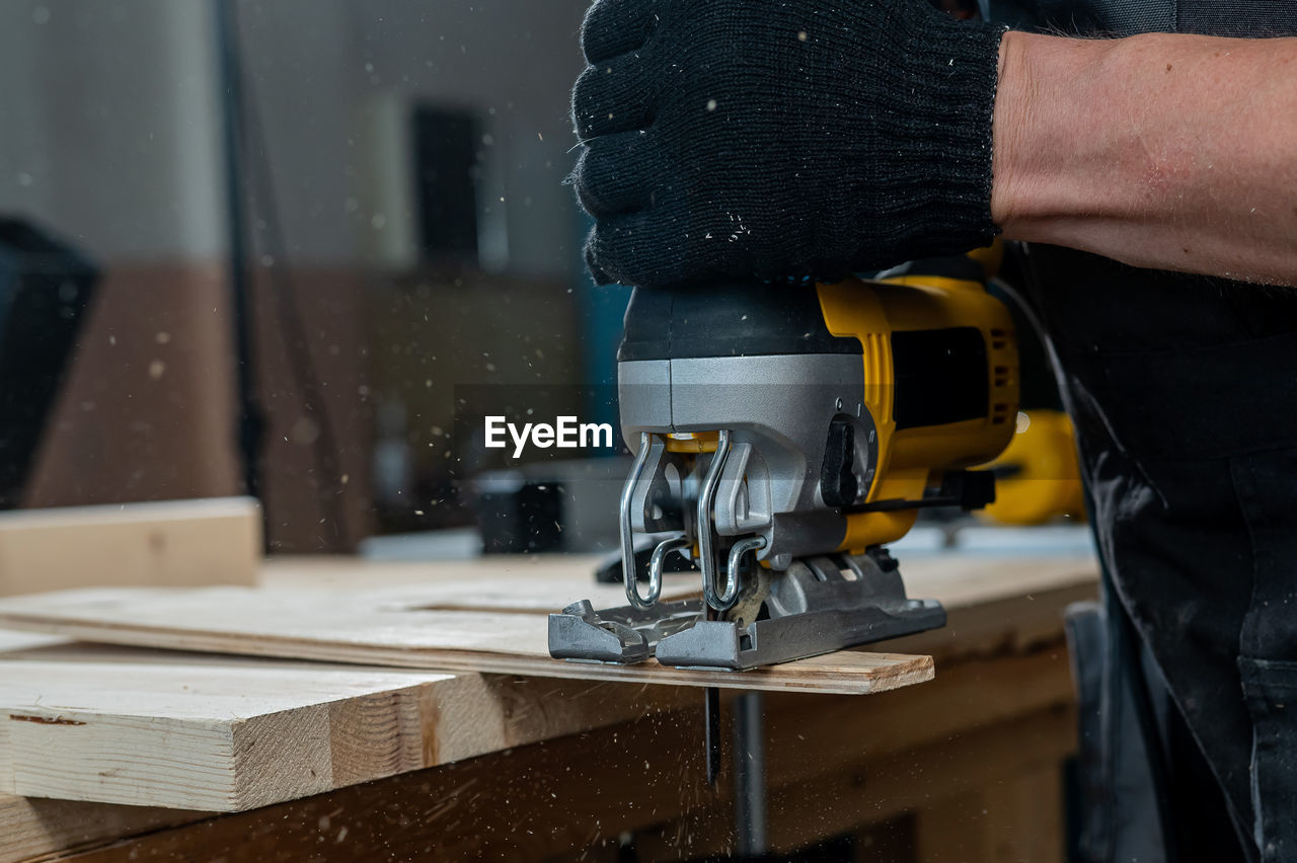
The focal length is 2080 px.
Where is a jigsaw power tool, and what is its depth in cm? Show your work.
Location: (794, 460)
Endpoints: (596, 658), (989, 254)
Size in the image = sqrt((989 - 596)^2 + (658 - 254)^2) = 564 px
Actual size: about 17.3 cm
Distance from the camera = focal length * actual size / size in the image = 2080 * 17.3 / 564 = 63.8 cm
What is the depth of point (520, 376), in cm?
66.9
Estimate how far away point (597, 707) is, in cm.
70.5
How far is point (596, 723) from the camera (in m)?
0.705
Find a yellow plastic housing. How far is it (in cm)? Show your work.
Location: (931, 441)
Endpoints: (900, 537), (926, 278)
Size in the image = sqrt((926 - 900)^2 + (537 - 278)^2) = 260 px
Actual size: about 8.7 cm
Distance from the camera = focal length * actual size / size in the image = 2080 * 8.7 / 260 = 69.6 cm
